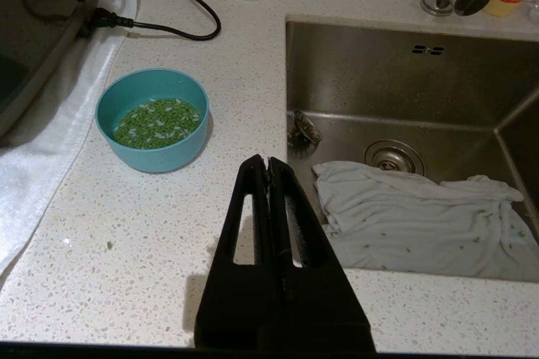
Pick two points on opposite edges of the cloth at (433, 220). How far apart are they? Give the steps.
Physical span ≈ 36.5 cm
Edge pixels: (323, 212), (529, 228)
Apparent span = sqrt((529 - 323)^2 + (228 - 212)^2) = 207 px
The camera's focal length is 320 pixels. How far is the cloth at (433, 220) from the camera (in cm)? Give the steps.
Depth = focal length * physical span / apparent span = 320 * 36.5 / 207 = 56.4 cm
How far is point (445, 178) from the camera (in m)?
0.609
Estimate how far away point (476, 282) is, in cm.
30.1
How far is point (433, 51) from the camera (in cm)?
52.6
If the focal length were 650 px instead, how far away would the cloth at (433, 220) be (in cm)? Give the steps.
Depth = focal length * physical span / apparent span = 650 * 36.5 / 207 = 114.6 cm
